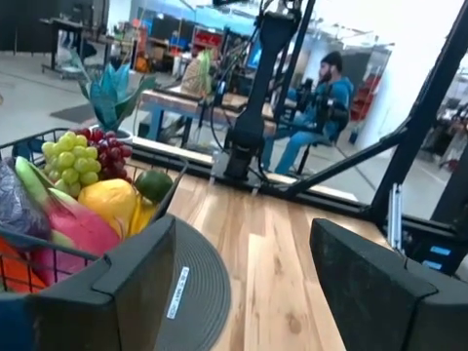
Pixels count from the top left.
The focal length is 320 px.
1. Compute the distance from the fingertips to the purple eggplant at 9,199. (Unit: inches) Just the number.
10.3
